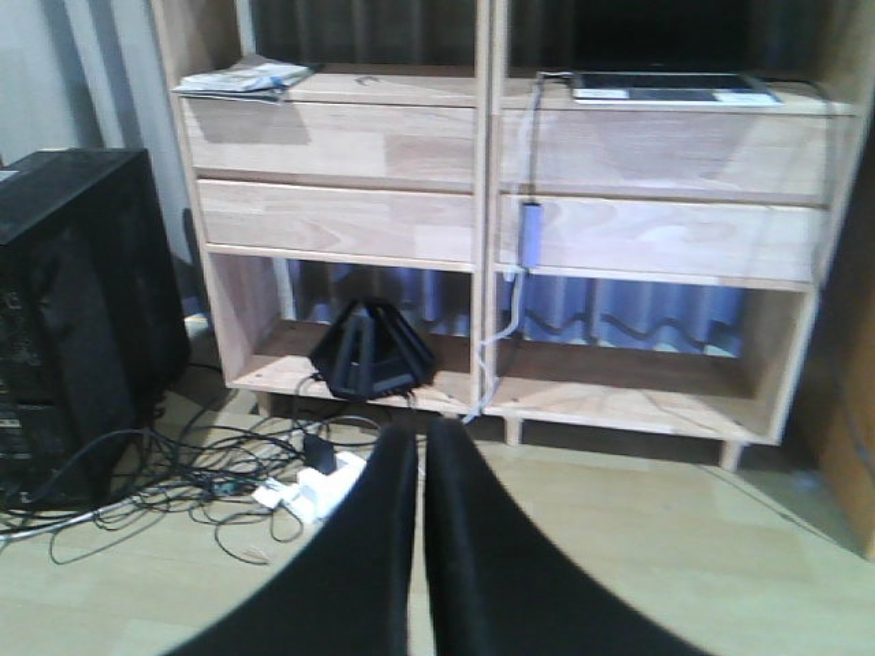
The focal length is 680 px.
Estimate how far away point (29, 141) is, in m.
1.763
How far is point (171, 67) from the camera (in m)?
1.237
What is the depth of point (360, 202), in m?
1.284
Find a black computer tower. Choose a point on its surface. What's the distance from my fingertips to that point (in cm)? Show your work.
Where the fingertips would meet: at (425, 468), depth ≈ 12.0 cm
Black computer tower: at (92, 328), depth ≈ 133.7 cm
Forward = object depth - fingertip depth = 133.7 - 12.0 = 121.7 cm
Right of the fingertips ≈ -65.1 cm
Down from the fingertips ≈ 2.8 cm
Total distance = sqrt(forward^2 + right^2 + down^2) = sqrt(121.7^2 + (-65.1)^2 + 2.8^2) = 138.0 cm
